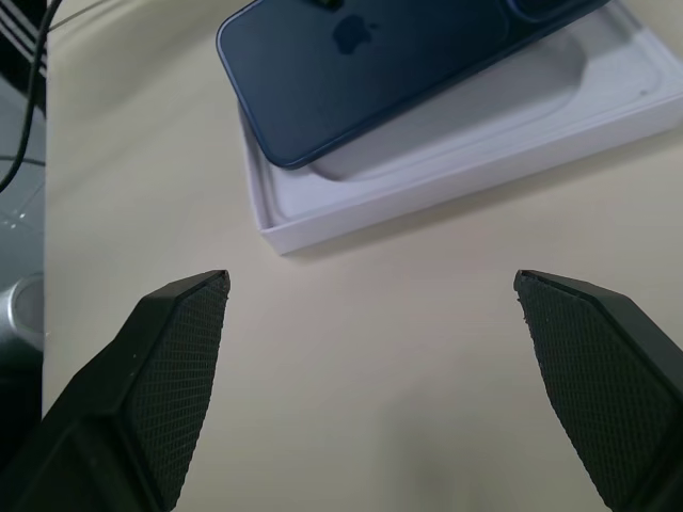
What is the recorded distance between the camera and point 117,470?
57 mm

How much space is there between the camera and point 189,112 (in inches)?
9.45

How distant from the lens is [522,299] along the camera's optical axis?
99mm

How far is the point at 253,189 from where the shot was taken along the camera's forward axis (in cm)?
18.7

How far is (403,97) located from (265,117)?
61 millimetres

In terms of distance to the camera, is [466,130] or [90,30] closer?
[466,130]

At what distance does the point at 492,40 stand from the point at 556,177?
6.2cm

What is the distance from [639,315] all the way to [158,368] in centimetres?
7.9

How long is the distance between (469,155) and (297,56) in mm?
87

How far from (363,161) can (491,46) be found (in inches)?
2.71

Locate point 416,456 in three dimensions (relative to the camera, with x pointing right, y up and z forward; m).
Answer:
(0.024, -0.060, 0.124)

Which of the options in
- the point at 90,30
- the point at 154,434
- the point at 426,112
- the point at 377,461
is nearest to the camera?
the point at 154,434

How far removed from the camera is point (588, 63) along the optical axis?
170 mm

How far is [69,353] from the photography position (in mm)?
191

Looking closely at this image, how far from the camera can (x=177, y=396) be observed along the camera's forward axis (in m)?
0.070

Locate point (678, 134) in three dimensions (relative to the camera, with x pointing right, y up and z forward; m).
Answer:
(0.123, 0.044, 0.150)

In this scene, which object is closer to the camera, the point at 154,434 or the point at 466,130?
the point at 154,434

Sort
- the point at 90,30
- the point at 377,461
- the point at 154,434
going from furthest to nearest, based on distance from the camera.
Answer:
the point at 90,30 → the point at 377,461 → the point at 154,434

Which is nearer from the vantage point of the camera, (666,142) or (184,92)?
(666,142)

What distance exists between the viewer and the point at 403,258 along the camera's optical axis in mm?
162

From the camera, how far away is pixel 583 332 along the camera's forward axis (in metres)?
0.076

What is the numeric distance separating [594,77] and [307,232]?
0.131 meters

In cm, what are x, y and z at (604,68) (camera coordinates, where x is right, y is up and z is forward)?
(10.8, 7.5, 16.7)
